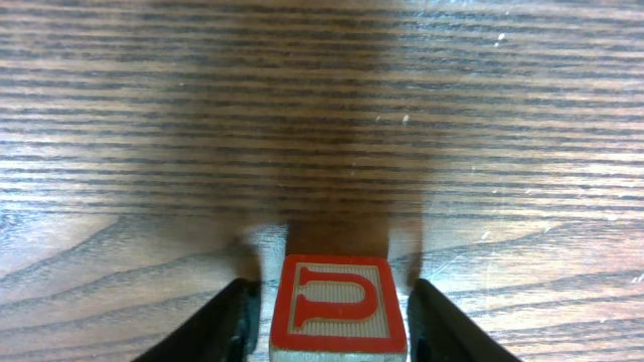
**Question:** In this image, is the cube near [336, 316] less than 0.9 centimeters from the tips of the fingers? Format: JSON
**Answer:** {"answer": false}

